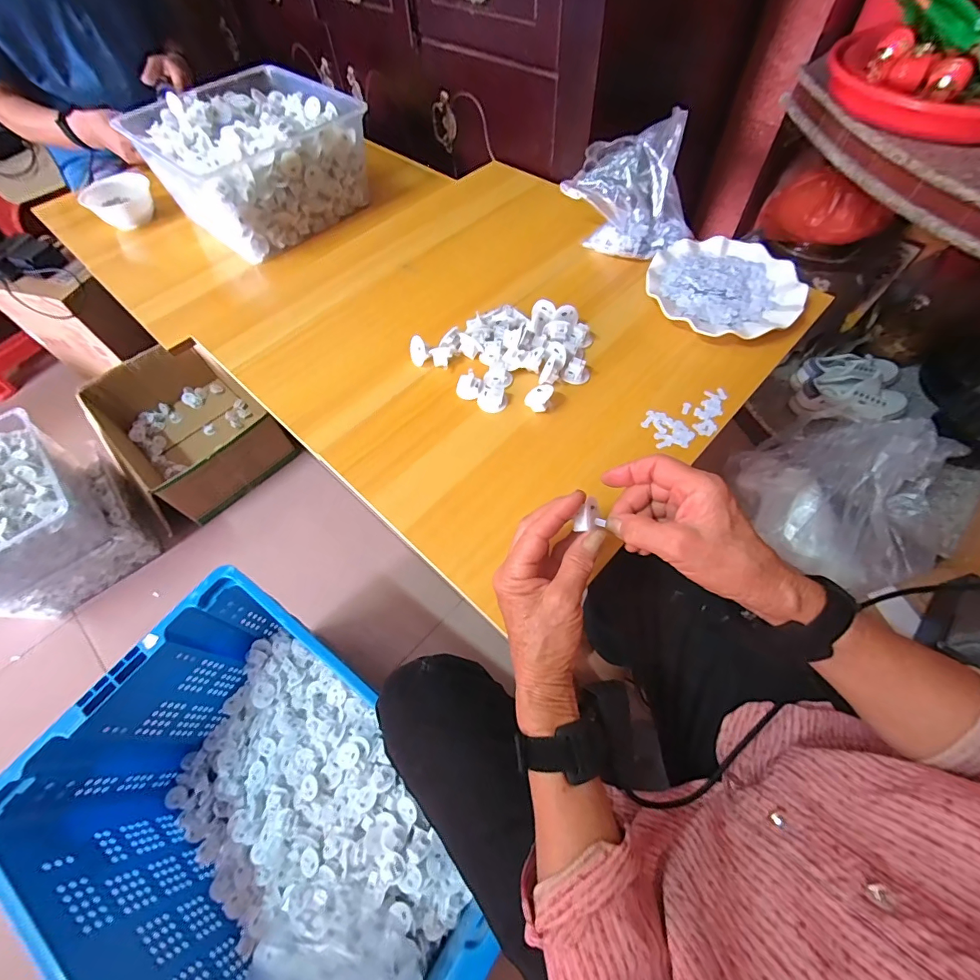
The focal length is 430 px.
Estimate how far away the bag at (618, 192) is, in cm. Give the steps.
Endpoints: (648, 127), (648, 259)
True size ≈ 17.7 cm
Size in the image = 259 - 127 = 132 px
Distance = focal length × true size / size in the image = 430 × 17.7 / 132 = 57.7 cm
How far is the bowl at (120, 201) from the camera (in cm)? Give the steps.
Endpoints: (77, 200), (153, 200)
True size ≈ 13.8 cm
Size in the image = 153 - 77 = 76 px
Distance = focal length × true size / size in the image = 430 × 13.8 / 76 = 78.1 cm
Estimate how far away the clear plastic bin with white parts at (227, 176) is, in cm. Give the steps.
Endpoints: (172, 198), (362, 102)
True size ≈ 36.6 cm
Size in the image = √((362 - 172)² + (198 - 102)²) = 213 px
Distance = focal length × true size / size in the image = 430 × 36.6 / 213 = 73.9 cm
